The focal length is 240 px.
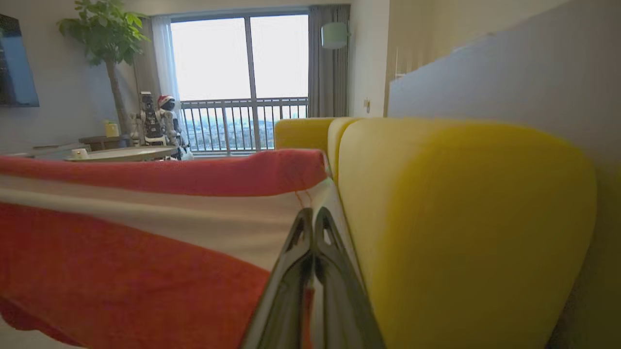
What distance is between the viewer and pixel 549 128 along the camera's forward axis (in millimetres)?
456

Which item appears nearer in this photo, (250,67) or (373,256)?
(373,256)

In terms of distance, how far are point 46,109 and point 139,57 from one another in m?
1.586

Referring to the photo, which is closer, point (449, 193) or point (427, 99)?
point (449, 193)

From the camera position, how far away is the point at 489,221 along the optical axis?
345 millimetres

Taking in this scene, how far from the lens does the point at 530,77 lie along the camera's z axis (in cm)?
49.8

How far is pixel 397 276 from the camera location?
0.438m

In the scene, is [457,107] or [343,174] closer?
[457,107]

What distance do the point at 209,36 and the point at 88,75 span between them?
1654 mm

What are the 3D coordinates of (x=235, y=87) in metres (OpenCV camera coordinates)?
(-1.164, -1.629, 3.646)

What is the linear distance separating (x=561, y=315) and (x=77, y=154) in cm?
250.9

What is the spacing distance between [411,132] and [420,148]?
9.7 centimetres

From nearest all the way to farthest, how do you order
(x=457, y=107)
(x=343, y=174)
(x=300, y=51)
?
(x=457, y=107), (x=343, y=174), (x=300, y=51)

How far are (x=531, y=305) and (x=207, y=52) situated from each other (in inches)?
169.91

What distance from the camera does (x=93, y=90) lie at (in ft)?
8.747

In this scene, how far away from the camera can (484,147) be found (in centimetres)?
34.1

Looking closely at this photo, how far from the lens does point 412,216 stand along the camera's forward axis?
0.392 metres

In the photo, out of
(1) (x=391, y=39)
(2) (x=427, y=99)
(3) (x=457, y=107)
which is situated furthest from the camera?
(1) (x=391, y=39)

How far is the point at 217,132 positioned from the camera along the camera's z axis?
3.851 meters

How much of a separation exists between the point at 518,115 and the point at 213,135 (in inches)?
157.27

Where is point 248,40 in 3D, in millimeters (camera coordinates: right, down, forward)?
(-908, -2238, 3438)

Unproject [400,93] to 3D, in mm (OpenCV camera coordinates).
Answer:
(505, -575, 1355)

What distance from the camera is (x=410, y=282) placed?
0.406 metres
